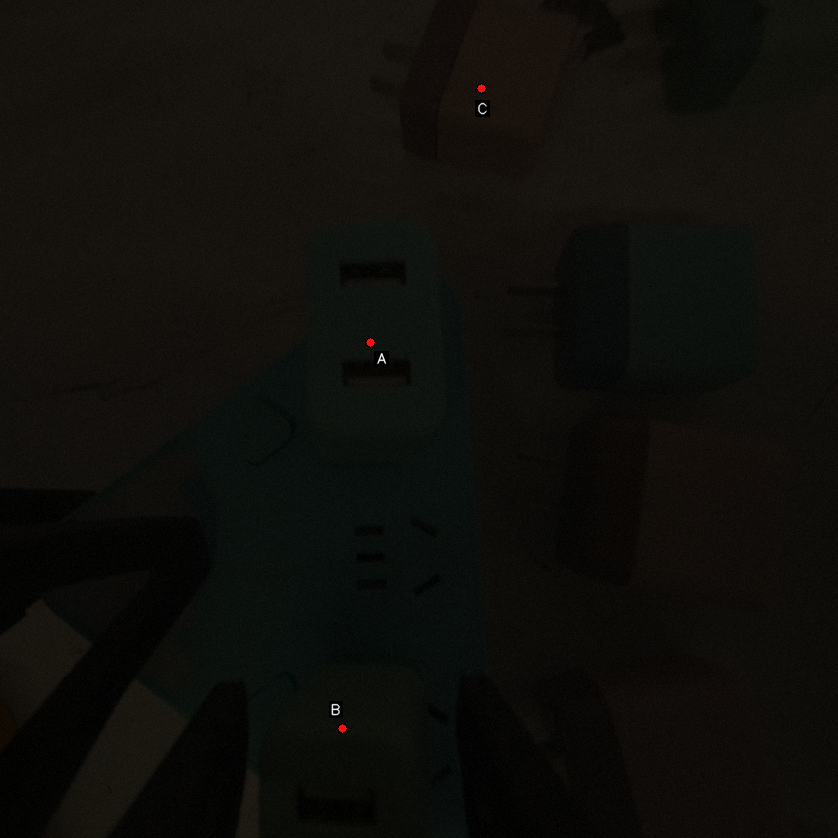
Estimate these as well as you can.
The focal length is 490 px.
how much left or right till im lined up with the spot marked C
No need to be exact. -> right 0.04 m
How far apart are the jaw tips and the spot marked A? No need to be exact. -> about 0.06 m
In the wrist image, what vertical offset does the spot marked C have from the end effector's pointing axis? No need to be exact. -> up 0.11 m
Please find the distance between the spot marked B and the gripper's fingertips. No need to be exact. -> about 0.02 m
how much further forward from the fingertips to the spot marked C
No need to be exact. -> about 0.12 m
